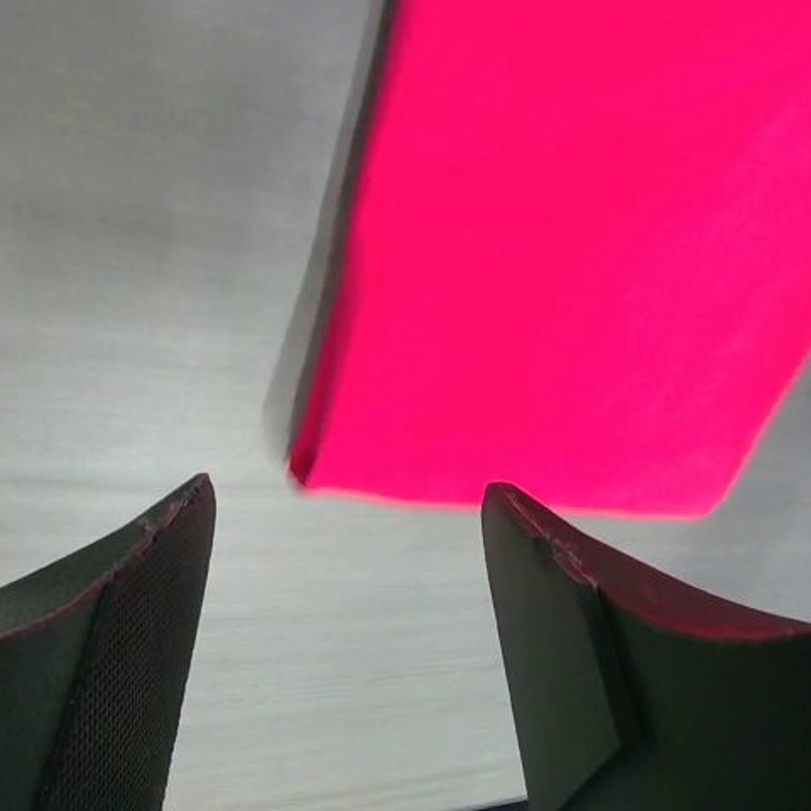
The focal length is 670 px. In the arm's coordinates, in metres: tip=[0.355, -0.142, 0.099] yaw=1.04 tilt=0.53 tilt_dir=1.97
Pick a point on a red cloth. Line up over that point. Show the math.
Red cloth: pixel (624, 203)
Going straight down, the gripper lands at: (269, 354)
Offset right in the picture ≈ 0.125 m
Offset up in the picture ≈ 0.046 m
Picture right, in the arm's axes = (cos(yaw), sin(yaw)) = (cos(1.04), sin(1.04)) = (0.506, 0.862)
Picture up, in the arm's axes = (-sin(yaw), cos(yaw)) = (-0.862, 0.506)
Move = offset right × picture right + offset up × picture up = 0.125 × (0.506, 0.862) + 0.046 × (-0.862, 0.506) = (0.024, 0.131) m
Target = tip + move = (0.355, -0.142) + (0.024, 0.131) = (0.379, -0.011) m
Length of the move = √(0.024² + 0.131²) = 0.133 m
Already lined up (within 0.02 m)? 0.133 ≥ 0.02, so no
